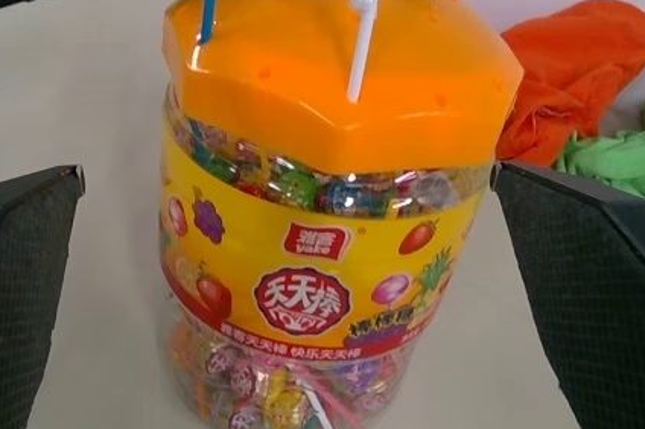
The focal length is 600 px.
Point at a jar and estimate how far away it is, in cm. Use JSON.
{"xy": [317, 210], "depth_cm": 20.4}
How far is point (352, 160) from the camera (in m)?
0.190
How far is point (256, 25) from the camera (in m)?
0.211
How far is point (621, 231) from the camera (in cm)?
7.0
